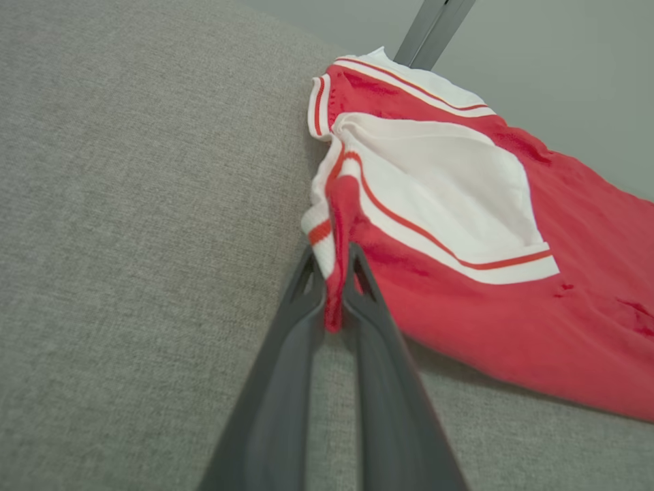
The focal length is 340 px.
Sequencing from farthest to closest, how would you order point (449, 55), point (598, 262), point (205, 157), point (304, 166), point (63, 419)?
point (449, 55) → point (598, 262) → point (304, 166) → point (205, 157) → point (63, 419)

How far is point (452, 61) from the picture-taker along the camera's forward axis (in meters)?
0.583

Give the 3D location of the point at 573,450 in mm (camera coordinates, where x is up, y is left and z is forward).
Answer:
(-95, -114, 151)

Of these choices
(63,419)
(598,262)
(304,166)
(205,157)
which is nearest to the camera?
(63,419)

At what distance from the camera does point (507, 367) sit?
5.90 inches

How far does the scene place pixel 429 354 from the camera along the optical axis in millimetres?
152

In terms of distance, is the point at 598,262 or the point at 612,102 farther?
the point at 612,102

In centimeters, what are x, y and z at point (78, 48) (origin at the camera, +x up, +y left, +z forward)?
(11.3, 14.3, 17.8)

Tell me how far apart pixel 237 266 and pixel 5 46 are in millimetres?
181

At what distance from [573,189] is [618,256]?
0.250ft

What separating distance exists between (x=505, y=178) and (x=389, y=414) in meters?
0.158

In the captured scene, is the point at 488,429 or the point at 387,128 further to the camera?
the point at 387,128

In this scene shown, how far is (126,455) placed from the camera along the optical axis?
98 mm

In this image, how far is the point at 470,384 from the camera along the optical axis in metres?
0.150

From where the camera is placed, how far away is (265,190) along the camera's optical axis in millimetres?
165

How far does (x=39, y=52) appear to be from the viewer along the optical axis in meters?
0.167

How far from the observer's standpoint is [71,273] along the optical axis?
0.116m

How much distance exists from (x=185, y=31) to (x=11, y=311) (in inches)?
8.16

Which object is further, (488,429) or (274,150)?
(274,150)

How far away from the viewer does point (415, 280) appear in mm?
147

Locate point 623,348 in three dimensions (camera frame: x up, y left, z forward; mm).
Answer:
(-59, -169, 186)

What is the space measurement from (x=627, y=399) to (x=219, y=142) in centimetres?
25.6

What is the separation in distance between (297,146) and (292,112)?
3.3 cm
